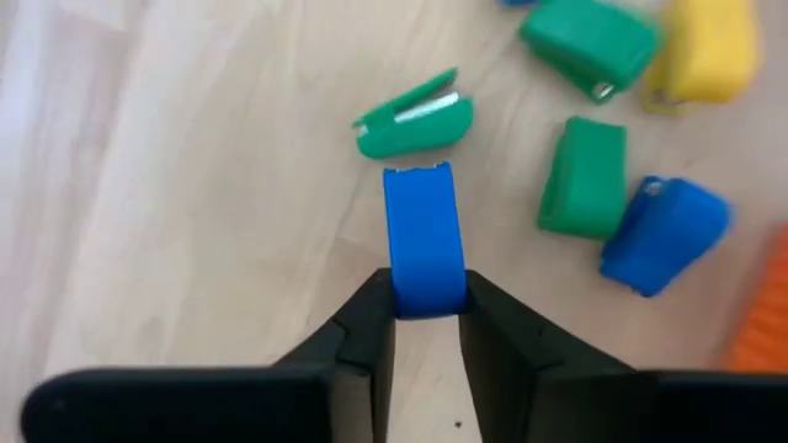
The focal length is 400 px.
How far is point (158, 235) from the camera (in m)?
0.153
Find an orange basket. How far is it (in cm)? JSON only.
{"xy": [759, 350], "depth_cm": 13.4}
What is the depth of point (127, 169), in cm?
15.0
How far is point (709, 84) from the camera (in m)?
0.115
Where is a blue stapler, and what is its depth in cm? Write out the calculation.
Location: (677, 217)
Opposite edges: (634, 289), (696, 184)
Apparent span = √((696 - 634)² + (289 - 184)²) = 122 px
Actual span ≈ 3.7 cm
Depth = focal length · actual span / apparent span = 400 · 3.7 / 122 = 12.1 cm
